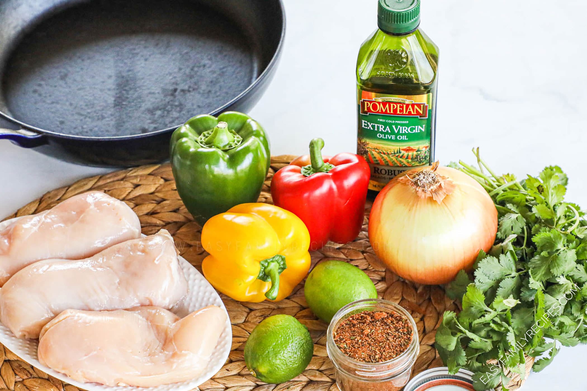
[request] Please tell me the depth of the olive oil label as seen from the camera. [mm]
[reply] 829 mm
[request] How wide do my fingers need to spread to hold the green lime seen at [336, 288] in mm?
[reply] 55 mm
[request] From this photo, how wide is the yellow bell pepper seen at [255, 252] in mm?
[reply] 84 mm
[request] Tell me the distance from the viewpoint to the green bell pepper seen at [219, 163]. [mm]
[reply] 828 mm
